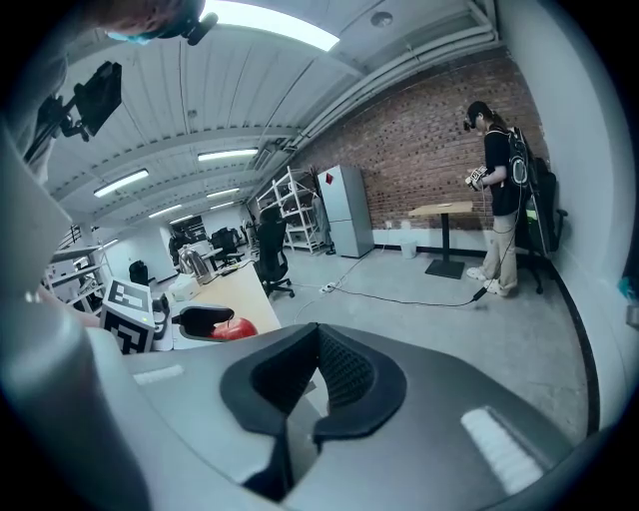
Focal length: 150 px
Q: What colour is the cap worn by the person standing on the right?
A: Black
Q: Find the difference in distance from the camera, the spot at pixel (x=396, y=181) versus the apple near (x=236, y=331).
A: 1.82 m.
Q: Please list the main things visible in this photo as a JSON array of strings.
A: ["person wearing a cap and a backpack-like device", "small pedestal table", "refrigerator", "brick wall", "office chairs", "white shelving rack", "desk", "cube with black-and-white markings", "red round object", "ceiling lights", "cable on the floor", "gripper"]
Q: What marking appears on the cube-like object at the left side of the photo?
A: It bears a black-and-white square pattern resembling a fiducial marker.
